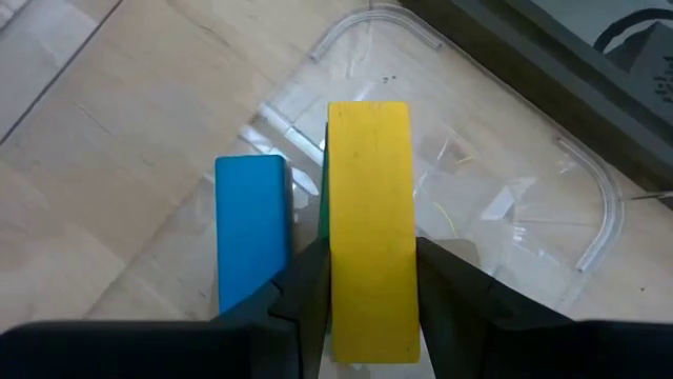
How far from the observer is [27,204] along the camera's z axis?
0.139 metres

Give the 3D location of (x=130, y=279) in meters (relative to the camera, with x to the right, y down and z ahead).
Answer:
(-0.084, 0.036, 0.137)

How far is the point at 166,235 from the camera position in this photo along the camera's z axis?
0.139 meters

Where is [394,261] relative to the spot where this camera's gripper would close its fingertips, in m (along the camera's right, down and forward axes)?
(0.005, 0.001, -0.014)

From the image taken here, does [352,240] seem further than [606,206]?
No

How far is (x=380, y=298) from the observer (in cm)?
9.5

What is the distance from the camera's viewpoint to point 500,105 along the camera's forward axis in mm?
144

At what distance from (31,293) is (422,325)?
15.3 centimetres

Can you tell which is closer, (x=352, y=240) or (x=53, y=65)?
(x=352, y=240)

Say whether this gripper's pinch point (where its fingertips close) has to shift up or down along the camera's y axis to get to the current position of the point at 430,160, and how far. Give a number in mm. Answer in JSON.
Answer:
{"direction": "up", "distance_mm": 31}

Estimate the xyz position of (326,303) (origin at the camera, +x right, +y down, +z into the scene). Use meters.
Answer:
(-0.004, 0.029, 0.088)

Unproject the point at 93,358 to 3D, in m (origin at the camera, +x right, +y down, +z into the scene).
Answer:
(-0.027, 0.018, 0.037)

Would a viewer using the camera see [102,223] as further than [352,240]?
Yes

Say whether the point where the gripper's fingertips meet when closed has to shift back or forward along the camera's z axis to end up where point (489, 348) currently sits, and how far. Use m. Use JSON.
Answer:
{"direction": "back", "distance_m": 0.049}

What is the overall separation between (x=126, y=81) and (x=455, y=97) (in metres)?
0.139

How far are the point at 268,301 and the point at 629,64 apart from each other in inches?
6.53

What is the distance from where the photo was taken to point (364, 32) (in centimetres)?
14.6

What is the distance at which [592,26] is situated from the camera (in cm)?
14.1

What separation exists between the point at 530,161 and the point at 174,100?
0.151 meters

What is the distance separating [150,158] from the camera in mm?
141

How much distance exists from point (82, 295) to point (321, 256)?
11.2 centimetres

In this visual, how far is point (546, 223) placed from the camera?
0.140m

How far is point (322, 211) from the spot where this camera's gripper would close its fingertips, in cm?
2.7

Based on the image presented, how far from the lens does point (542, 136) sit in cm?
14.3

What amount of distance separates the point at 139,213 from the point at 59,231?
3.3cm
